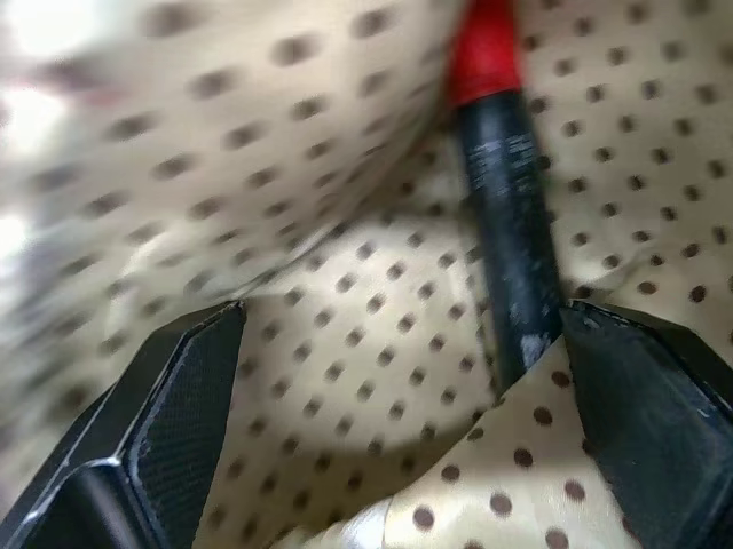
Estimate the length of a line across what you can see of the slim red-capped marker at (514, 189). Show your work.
Real span: about 1.5 cm
Endpoints: (470, 197), (542, 185)
Span in pixels = sqrt((542 - 470)^2 + (197 - 185)^2) = 73 px
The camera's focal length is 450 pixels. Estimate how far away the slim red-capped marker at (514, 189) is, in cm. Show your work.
Depth = focal length * real span / span in pixels = 450 * 1.5 / 73 = 9.2 cm
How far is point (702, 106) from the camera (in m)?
0.098
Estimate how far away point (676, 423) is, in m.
0.066
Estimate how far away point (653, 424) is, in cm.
7.0
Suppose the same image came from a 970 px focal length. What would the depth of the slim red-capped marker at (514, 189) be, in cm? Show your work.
Depth = focal length * real span / span in pixels = 970 * 1.5 / 73 = 19.9 cm
